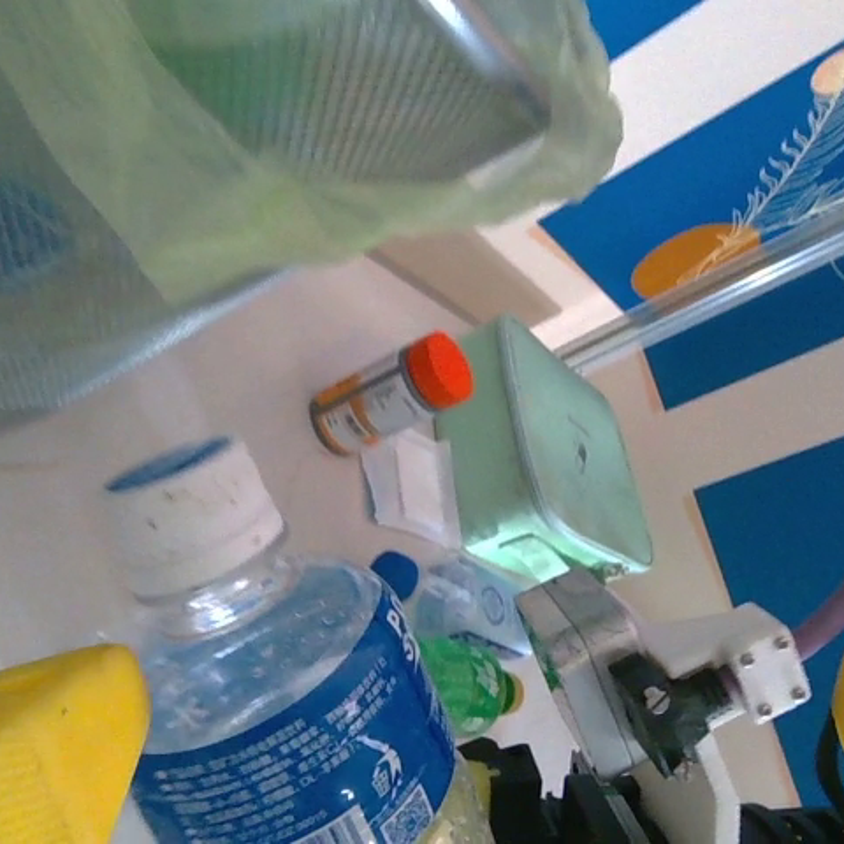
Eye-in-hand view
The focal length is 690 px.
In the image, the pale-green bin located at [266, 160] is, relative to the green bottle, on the left.
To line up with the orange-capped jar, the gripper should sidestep left.
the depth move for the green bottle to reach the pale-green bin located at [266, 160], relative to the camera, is closer
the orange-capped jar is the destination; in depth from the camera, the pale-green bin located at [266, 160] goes farther
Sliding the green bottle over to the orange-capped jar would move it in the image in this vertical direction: up.
